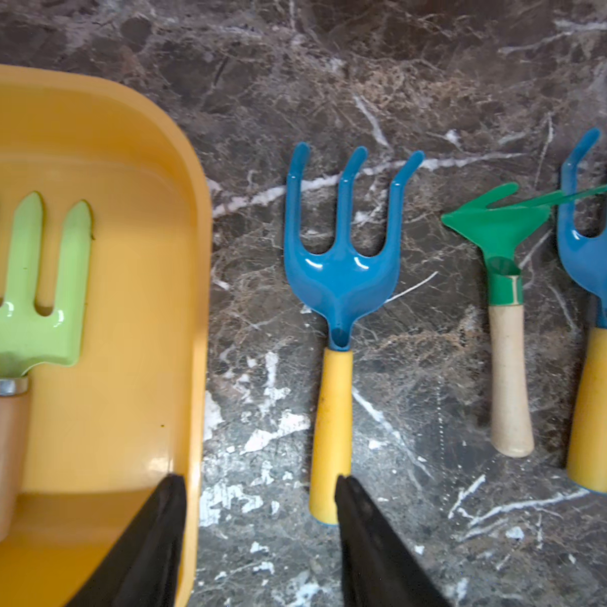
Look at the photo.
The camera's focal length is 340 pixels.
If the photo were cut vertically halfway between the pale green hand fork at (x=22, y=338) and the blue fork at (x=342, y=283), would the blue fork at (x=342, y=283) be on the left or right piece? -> right
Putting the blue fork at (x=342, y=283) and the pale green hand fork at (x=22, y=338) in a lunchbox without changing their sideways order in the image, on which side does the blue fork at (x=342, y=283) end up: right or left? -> right
